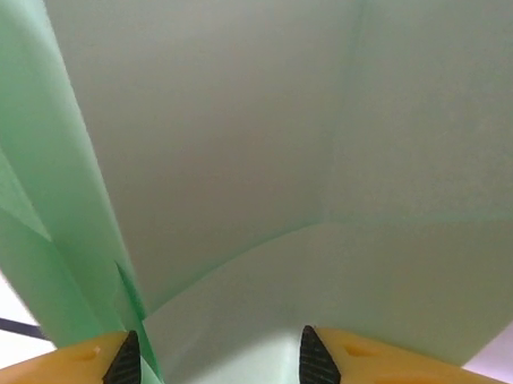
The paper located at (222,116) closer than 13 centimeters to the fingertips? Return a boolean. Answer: True
